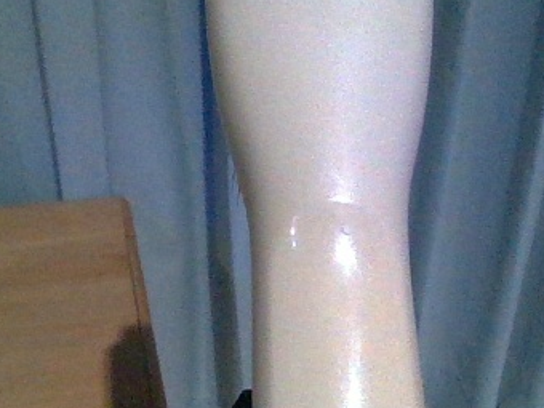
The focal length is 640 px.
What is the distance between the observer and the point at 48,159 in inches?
30.65

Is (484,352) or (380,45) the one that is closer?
(380,45)

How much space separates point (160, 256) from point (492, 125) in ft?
1.585

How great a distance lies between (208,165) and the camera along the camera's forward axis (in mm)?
837

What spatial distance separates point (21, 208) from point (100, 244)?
15.0cm

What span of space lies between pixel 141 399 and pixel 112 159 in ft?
1.336

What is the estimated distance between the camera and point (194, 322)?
3.081 feet

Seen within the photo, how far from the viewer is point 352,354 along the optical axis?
76 mm

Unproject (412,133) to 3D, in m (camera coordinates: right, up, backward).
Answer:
(0.020, 0.010, -0.094)

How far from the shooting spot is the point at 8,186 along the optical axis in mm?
773

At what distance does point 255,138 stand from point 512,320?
3.322 feet

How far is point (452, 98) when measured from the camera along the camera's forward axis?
0.817m

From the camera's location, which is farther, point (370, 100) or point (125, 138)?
point (125, 138)

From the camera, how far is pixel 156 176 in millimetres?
817

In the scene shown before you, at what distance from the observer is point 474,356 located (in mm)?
1059

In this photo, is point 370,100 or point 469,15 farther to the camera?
point 469,15

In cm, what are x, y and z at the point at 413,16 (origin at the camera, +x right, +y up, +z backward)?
(2.1, 2.7, -9.5)

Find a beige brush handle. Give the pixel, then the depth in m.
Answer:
(324, 172), 0.086 m
